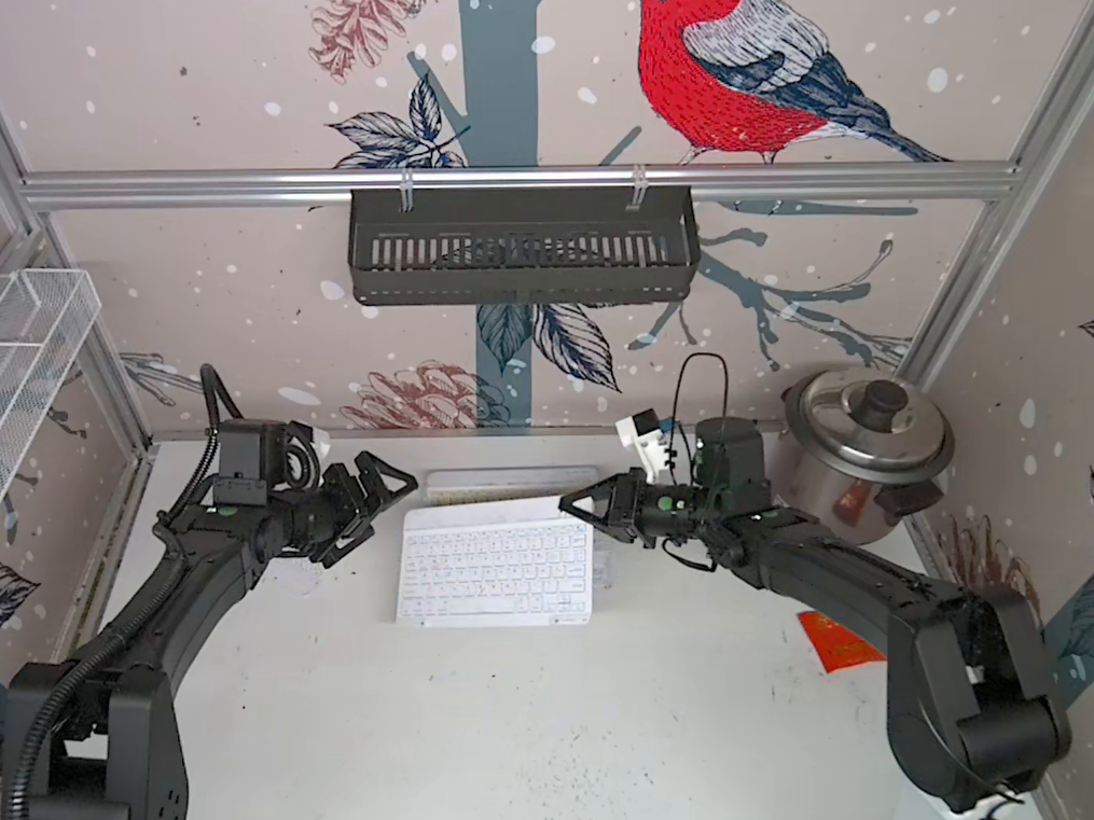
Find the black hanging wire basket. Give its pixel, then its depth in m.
(557, 242), 1.078 m
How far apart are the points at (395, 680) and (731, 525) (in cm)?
45.5
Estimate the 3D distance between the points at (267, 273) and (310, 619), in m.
0.473
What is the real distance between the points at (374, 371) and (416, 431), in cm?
13.0
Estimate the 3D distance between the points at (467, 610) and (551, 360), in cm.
45.7
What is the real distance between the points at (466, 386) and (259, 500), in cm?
56.7
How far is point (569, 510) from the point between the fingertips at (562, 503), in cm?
1.8
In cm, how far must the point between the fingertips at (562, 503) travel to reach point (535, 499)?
3.1
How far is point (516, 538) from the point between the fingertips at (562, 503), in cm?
6.7
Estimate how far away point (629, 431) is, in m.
0.873
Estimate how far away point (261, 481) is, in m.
0.728
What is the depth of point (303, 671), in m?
0.974
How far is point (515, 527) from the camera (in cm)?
90.8
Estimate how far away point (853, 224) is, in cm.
101.9
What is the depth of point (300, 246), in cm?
103.5
